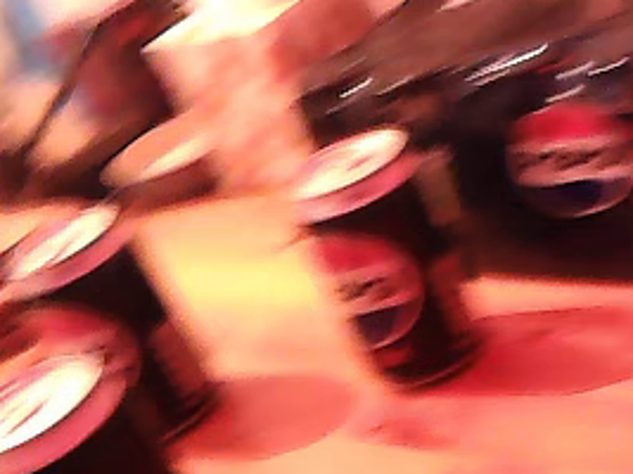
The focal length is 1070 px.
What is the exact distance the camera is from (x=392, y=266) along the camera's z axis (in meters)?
0.490

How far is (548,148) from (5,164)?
0.559m

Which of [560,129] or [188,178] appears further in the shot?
[188,178]

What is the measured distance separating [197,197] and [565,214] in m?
0.414

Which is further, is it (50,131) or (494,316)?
(50,131)

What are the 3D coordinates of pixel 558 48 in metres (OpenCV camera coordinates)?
(0.115, -0.090, 0.509)

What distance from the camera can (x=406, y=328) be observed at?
505mm

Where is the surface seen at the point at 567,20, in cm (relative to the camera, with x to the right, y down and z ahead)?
(12.6, -10.9, 53.6)

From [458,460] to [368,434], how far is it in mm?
59

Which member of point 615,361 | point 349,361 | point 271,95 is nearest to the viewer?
point 615,361

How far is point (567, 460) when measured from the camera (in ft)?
1.428

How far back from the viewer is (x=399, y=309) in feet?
1.639

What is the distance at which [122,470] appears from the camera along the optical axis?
40.4 cm

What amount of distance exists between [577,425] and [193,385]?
0.703 ft

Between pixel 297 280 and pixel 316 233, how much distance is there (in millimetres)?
196

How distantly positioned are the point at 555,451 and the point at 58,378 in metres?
0.202

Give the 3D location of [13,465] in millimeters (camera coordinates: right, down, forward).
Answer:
(-105, 81, 393)

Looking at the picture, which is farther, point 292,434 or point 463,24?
point 463,24

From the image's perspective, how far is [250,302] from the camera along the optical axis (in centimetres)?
68.7

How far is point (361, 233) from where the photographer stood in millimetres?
483

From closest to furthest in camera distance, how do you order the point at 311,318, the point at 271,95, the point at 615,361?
the point at 615,361, the point at 311,318, the point at 271,95

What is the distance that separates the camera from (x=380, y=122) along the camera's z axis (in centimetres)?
57.8

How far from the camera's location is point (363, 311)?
0.505 meters
